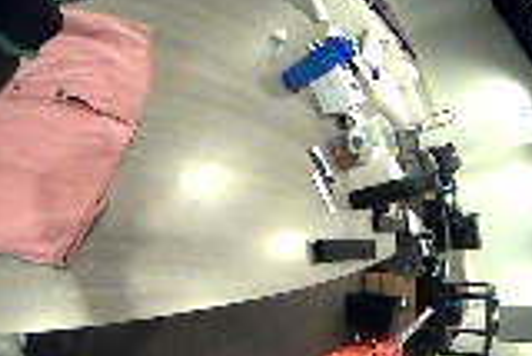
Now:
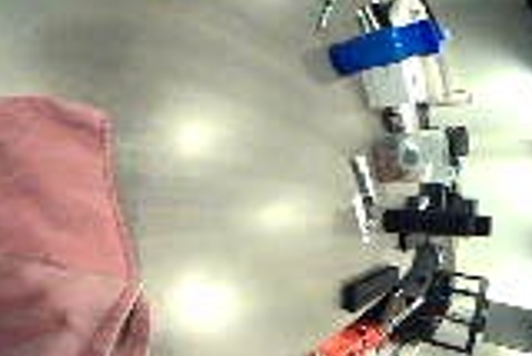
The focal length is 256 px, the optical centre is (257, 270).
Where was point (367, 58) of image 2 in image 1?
[310, 71]
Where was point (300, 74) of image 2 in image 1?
[258, 91]
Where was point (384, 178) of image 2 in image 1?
[343, 165]
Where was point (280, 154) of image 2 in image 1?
[244, 138]
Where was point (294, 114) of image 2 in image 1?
[254, 115]
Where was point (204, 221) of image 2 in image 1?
[190, 171]
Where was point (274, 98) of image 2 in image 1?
[238, 105]
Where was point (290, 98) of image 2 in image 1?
[251, 105]
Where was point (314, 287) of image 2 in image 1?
[282, 235]
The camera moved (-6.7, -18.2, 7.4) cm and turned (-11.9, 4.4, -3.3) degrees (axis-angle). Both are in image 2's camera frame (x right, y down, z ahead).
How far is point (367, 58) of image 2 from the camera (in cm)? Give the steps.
In image 1: (310, 71)
Lens distortion: too large to triangulate
Estimated depth ≈ 29.7 cm
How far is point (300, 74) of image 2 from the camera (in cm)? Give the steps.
In image 1: (258, 91)
Lens distortion: too large to triangulate
Estimated depth ≈ 29.7 cm
